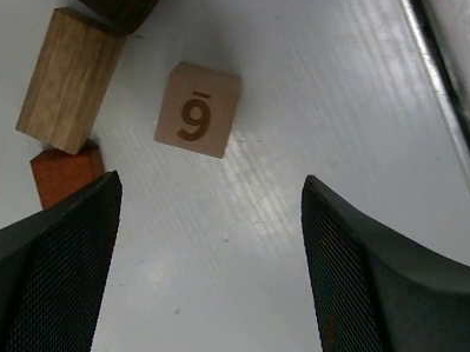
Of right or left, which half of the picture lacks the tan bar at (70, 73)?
right
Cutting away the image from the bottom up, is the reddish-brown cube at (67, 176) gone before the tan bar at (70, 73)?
yes
